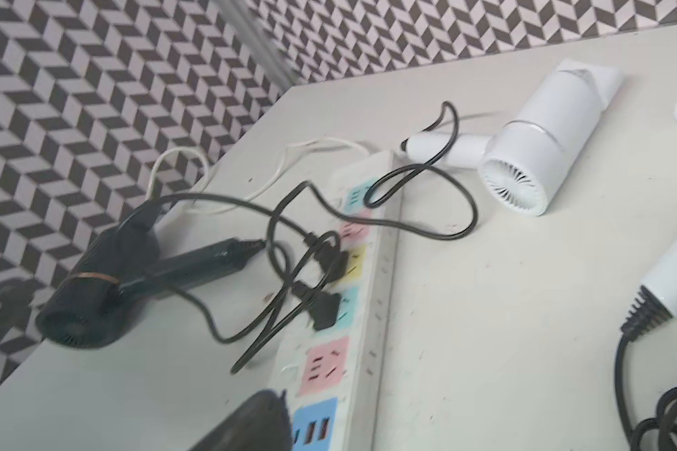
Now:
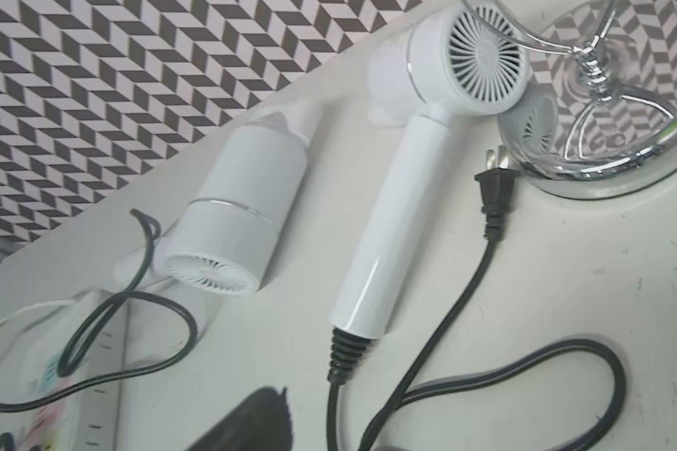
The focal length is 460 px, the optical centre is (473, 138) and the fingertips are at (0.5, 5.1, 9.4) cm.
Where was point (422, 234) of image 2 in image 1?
out of view
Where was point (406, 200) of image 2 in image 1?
out of view
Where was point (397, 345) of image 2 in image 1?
out of view
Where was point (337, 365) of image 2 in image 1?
[634, 323]
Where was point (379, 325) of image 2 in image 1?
out of view
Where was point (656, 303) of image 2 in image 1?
out of view
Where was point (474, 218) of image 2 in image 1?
out of view
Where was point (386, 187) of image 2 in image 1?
out of view
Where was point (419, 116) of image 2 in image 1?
out of view
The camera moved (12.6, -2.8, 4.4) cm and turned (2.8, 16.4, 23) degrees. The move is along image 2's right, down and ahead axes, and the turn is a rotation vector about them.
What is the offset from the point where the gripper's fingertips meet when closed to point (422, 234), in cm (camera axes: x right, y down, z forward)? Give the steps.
In image 1: out of view, so can't triangulate
Depth by eye ≈ 29.0 cm
Right of the camera ≈ -3.2 cm
Down from the camera ≈ 5.6 cm
From the fingertips = (right, down, depth) − fingertips = (-3.2, 5.6, 29.0) − (0.5, 5.1, 9.4) = (-3.7, 0.5, 19.6) cm
If I closed now, would that point be between the fingertips? no
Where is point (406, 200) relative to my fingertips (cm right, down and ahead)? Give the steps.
In image 1: out of view, so can't triangulate
Depth by eye ≈ 26.5 cm
Right of the camera ≈ -3.9 cm
Down from the camera ≈ 3.4 cm
From the fingertips = (right, down, depth) − fingertips = (-3.9, 3.4, 26.5) − (0.5, 5.1, 9.4) = (-4.4, -1.7, 17.1) cm
If I closed now, would that point be between the fingertips? no
